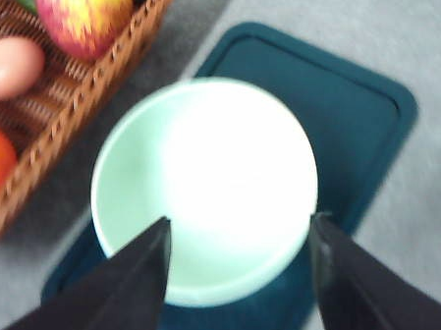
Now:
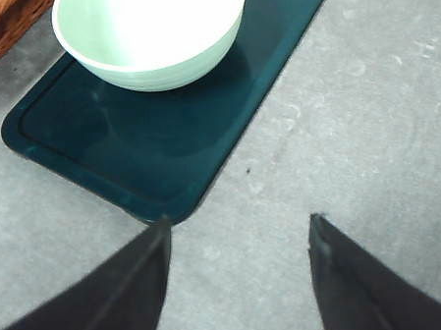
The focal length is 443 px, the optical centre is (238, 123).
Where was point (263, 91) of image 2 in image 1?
hidden
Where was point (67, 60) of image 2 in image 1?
hidden
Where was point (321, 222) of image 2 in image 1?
on the gripper
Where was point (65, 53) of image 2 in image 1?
hidden
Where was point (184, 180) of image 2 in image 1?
out of view
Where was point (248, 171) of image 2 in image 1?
out of view
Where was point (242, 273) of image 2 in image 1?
out of view
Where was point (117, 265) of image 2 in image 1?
on the gripper
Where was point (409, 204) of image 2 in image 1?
out of view
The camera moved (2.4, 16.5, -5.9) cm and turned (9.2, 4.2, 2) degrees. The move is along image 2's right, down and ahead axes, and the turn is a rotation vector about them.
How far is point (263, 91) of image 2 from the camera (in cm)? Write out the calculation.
In image 1: hidden, so can't triangulate
Depth by eye ≈ 32.7 cm
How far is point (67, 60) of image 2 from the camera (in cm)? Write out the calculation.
In image 1: hidden, so can't triangulate
Depth by eye ≈ 35.9 cm
